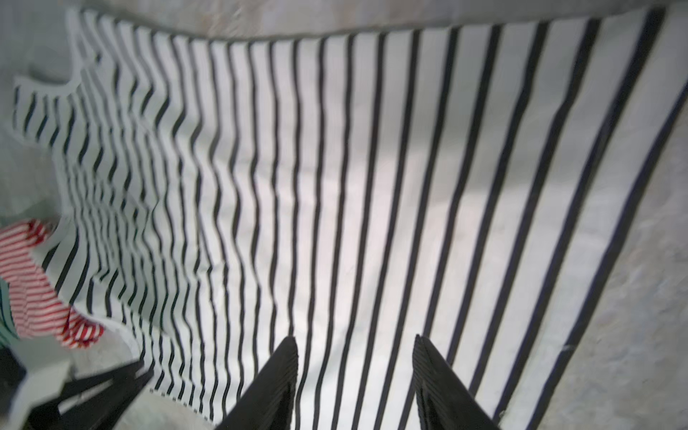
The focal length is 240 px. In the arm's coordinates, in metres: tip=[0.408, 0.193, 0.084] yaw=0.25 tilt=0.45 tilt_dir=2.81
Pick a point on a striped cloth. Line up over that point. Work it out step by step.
Striped cloth: pixel (357, 191)
Where the gripper would land: (392, 265)
Offset right in the picture: about -0.024 m
Offset up in the picture: about 0.046 m
Picture right, in the arm's axes = (cos(yaw), sin(yaw)) = (cos(0.25), sin(0.25)) = (0.969, 0.247)
Picture up, in the arm's axes = (-sin(yaw), cos(yaw)) = (-0.247, 0.969)
Move = offset right * picture right + offset up * picture up = -0.024 * (0.969, 0.247) + 0.046 * (-0.247, 0.969) = (-0.035, 0.039) m
Goal = tip + move = (0.408, 0.193) + (-0.035, 0.039) = (0.373, 0.232) m
Distance to move = sqrt((-0.035)^2 + 0.039^2) = 0.052 m
Lined up before moving (within 0.02 m)? 0.052 >= 0.02, so no
